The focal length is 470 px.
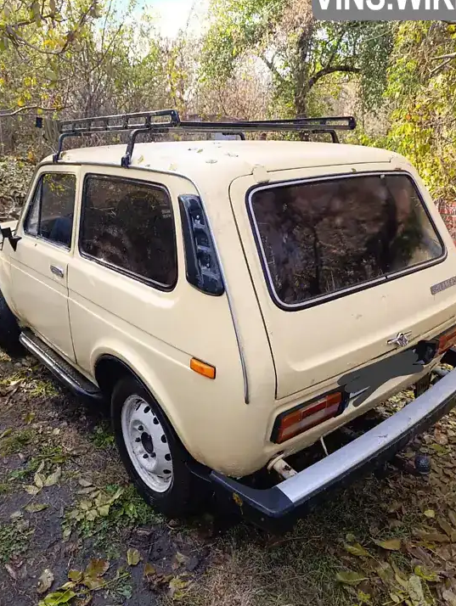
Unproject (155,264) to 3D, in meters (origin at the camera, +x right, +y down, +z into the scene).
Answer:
(-0.35, -0.19, 2.26)

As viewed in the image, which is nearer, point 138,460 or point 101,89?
point 138,460

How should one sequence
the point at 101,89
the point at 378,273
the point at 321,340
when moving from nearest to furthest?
the point at 321,340
the point at 378,273
the point at 101,89

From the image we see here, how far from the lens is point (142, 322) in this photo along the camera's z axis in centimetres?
224

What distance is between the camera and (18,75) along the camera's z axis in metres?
7.63

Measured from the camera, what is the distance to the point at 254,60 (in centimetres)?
1336

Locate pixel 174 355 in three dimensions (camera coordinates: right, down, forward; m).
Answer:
(-0.24, 0.23, 2.04)

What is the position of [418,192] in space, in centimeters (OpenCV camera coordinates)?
(111, -65, 275)

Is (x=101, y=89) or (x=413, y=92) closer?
(x=413, y=92)

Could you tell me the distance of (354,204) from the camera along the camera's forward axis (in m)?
2.42

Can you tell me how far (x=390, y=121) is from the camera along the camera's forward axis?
8.13 metres

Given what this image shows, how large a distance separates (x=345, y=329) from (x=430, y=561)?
4.42 ft

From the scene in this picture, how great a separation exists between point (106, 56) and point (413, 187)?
8.77 m

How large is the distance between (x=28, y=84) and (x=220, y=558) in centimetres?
544

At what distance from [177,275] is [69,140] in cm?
772

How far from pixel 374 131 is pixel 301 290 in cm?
1248

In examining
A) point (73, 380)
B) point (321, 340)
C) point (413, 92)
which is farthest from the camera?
point (413, 92)

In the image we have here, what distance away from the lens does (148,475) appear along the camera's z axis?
2.69 metres

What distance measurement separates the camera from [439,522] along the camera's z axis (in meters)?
2.63

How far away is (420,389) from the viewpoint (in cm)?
293

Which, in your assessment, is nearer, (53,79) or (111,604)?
(111,604)

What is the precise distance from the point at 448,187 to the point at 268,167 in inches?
179

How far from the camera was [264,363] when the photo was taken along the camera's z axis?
179 centimetres
